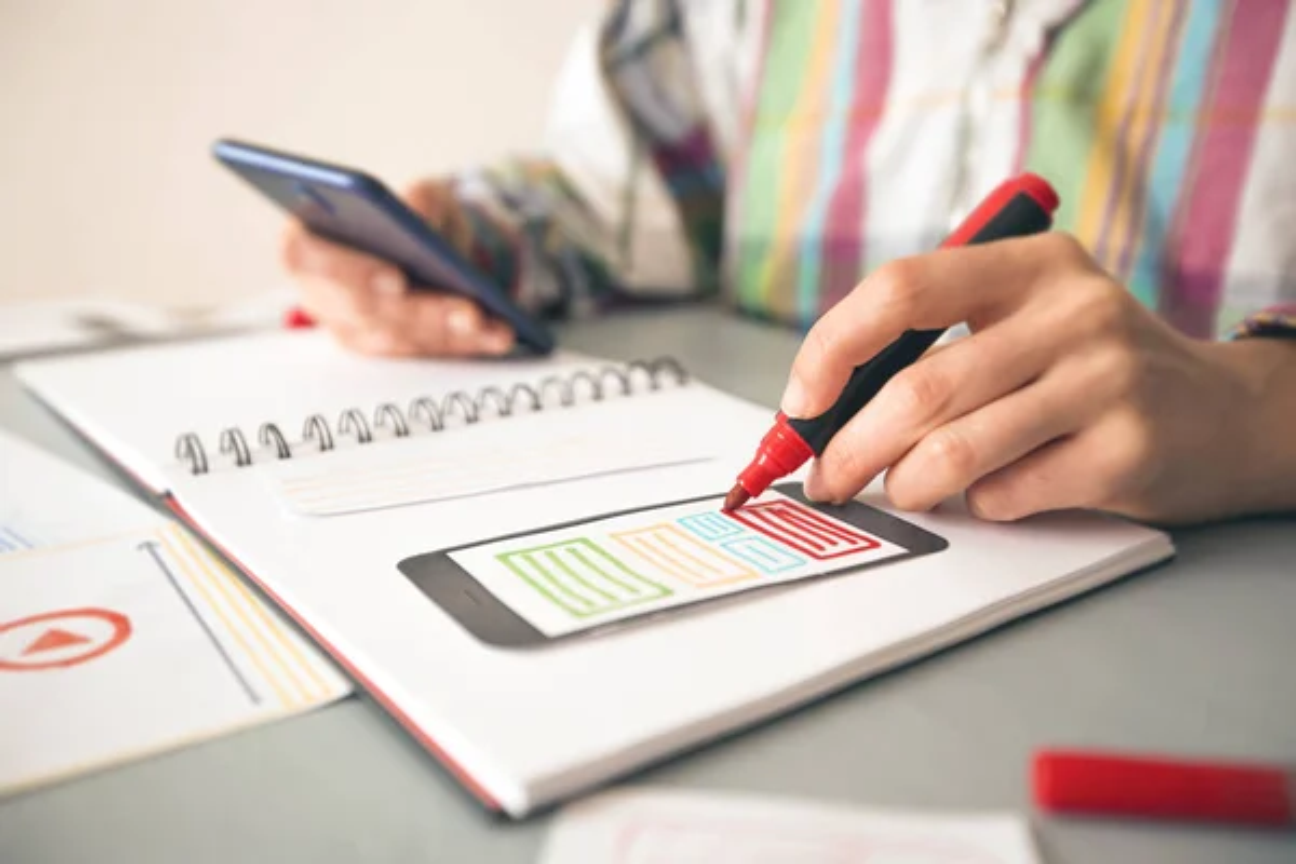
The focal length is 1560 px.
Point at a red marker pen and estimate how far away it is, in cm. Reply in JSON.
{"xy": [901, 353], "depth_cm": 43.7}
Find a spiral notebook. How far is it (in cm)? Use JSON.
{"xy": [554, 547], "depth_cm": 40.2}
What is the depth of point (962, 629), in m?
0.375
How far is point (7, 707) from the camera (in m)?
0.348
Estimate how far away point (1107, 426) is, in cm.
41.7
